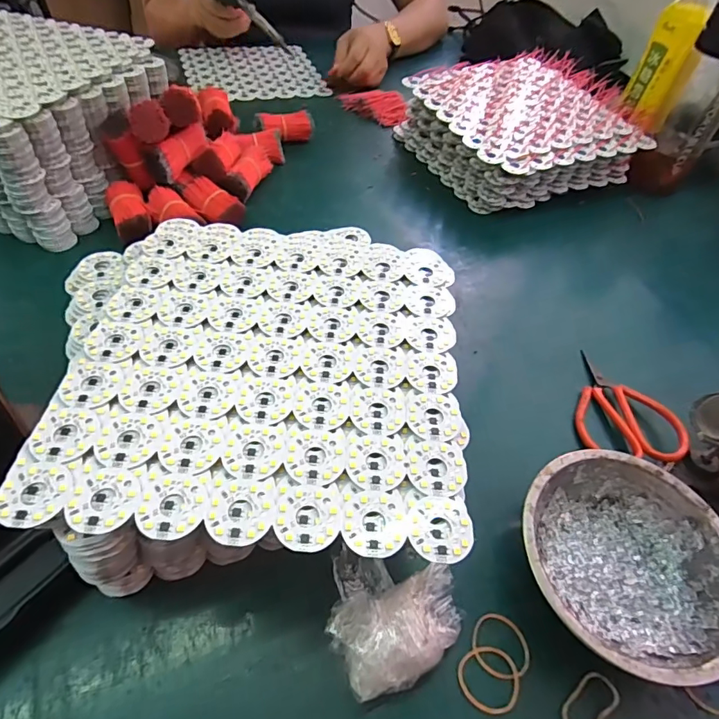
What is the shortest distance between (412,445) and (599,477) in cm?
16.2

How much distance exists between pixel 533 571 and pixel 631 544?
9.4 cm

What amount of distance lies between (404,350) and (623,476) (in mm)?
178

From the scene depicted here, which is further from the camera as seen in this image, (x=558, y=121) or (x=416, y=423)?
(x=558, y=121)

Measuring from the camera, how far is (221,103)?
1.787 feet

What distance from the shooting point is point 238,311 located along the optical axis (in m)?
0.292

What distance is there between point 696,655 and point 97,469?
325 mm

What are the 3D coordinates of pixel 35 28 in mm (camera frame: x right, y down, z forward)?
(-345, -353, 495)

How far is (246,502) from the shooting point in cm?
21.6

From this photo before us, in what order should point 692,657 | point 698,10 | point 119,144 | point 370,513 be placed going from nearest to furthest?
point 370,513 → point 692,657 → point 119,144 → point 698,10

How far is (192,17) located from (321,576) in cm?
85.3

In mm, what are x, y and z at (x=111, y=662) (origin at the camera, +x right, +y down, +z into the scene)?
(-135, 165, 253)

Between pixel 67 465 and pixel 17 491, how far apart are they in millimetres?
21

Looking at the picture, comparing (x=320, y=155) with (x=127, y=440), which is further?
(x=320, y=155)

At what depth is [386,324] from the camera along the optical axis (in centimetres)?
29.7

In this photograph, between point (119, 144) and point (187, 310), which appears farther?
point (119, 144)

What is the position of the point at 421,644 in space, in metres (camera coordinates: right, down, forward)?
(0.033, 0.152, 0.248)

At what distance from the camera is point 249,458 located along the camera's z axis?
230 millimetres

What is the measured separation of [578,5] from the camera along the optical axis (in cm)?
78.2

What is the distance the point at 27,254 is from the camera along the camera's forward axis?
1.617ft

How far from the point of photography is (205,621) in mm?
269

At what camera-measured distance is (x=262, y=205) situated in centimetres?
52.4

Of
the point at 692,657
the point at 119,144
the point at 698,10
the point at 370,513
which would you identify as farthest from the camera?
the point at 698,10
